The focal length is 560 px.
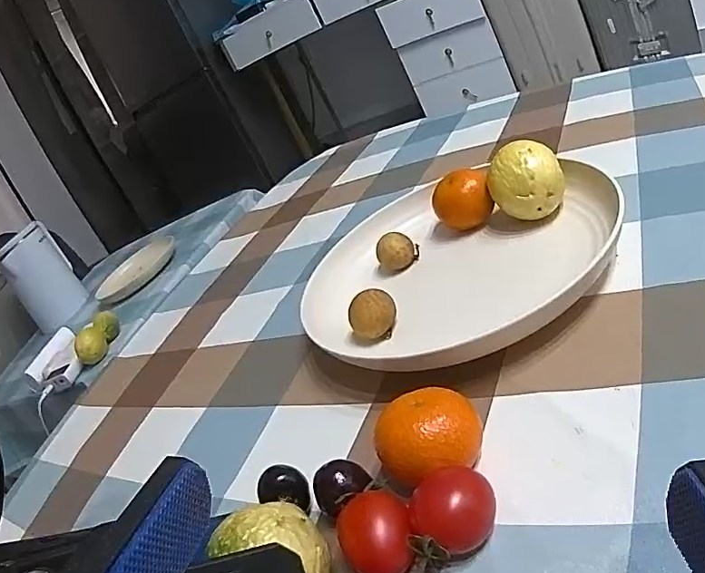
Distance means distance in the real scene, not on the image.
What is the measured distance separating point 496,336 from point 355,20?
224.9cm

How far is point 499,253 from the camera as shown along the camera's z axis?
330mm

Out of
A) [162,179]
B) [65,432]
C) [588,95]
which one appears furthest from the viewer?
[162,179]

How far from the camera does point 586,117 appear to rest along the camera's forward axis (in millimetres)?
459

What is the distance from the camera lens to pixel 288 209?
2.057 ft

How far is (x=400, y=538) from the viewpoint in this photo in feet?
0.587

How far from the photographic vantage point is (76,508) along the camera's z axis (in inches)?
13.05

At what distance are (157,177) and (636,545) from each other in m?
2.739

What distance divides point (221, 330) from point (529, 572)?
0.330 metres

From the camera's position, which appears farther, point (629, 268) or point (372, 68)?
point (372, 68)

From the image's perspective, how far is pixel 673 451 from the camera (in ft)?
0.555

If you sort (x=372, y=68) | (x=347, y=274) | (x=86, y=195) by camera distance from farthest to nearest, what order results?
(x=86, y=195) → (x=372, y=68) → (x=347, y=274)

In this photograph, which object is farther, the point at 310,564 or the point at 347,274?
the point at 347,274

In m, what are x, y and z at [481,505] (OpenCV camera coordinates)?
(0.042, 0.073, 0.172)

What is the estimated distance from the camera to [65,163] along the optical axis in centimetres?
279.6

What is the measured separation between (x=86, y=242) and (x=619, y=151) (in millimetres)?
3304

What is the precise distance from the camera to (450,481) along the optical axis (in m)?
0.179

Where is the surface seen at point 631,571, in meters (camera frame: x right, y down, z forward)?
(0.085, 0.090, 0.143)

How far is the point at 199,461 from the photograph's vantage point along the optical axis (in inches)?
12.17

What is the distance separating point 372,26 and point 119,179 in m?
1.493

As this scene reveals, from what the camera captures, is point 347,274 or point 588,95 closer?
point 347,274

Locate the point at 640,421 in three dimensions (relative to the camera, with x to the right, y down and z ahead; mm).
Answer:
(109, 51, 188)

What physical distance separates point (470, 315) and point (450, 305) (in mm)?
18
